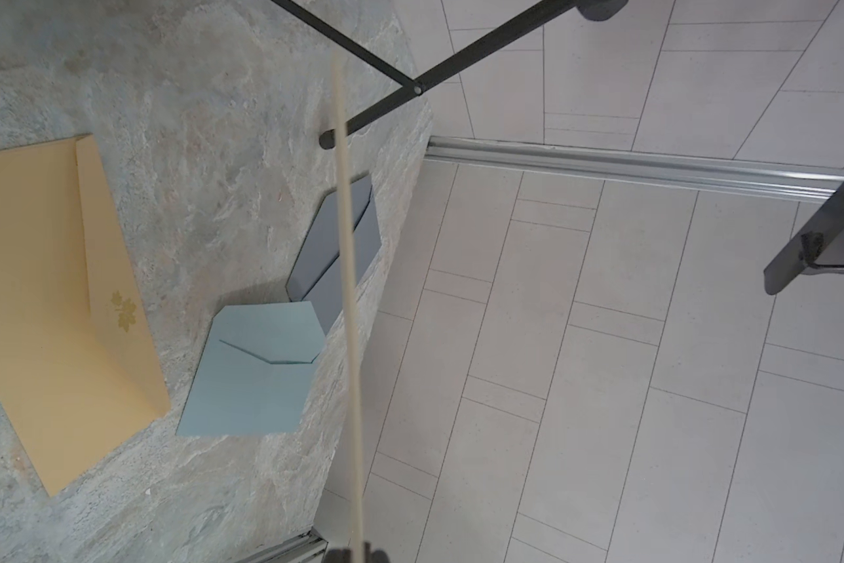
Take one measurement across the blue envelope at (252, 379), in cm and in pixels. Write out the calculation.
Physical span: about 14.6 cm
Edges: (235, 434), (276, 304)
Span in the image = sqrt((276 - 235)^2 + (434 - 304)^2) = 136 px
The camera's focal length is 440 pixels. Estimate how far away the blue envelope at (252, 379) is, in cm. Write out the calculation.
Depth = focal length * physical span / span in the image = 440 * 14.6 / 136 = 47.2 cm
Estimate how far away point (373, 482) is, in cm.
79.5
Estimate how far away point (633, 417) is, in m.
0.661
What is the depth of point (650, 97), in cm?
58.2
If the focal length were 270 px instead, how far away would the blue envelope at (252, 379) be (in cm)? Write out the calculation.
Depth = focal length * physical span / span in the image = 270 * 14.6 / 136 = 29.0 cm
